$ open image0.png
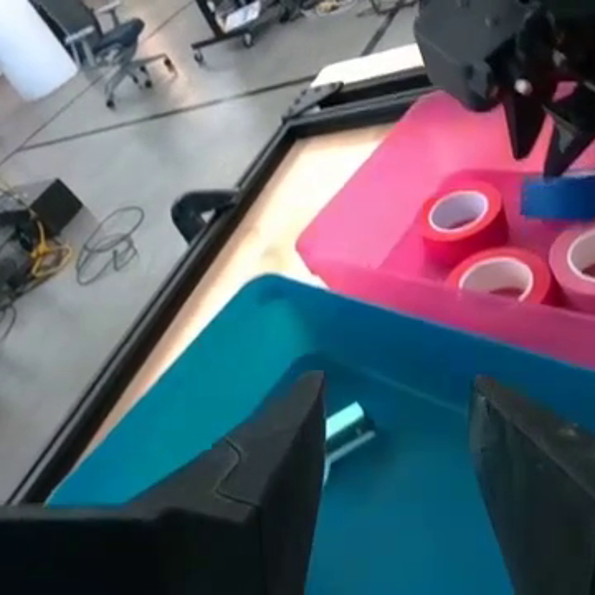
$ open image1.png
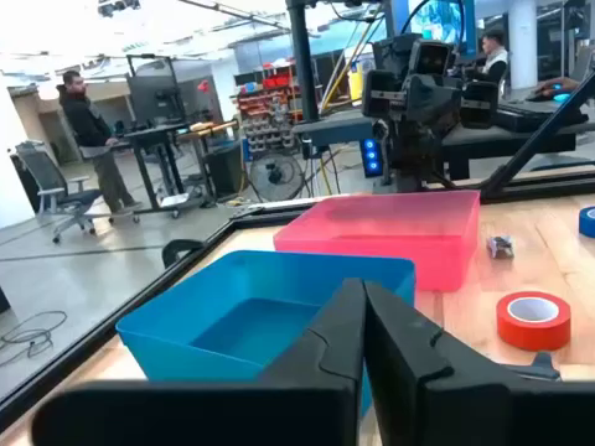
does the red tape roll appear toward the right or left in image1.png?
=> Right
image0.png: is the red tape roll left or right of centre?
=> Right
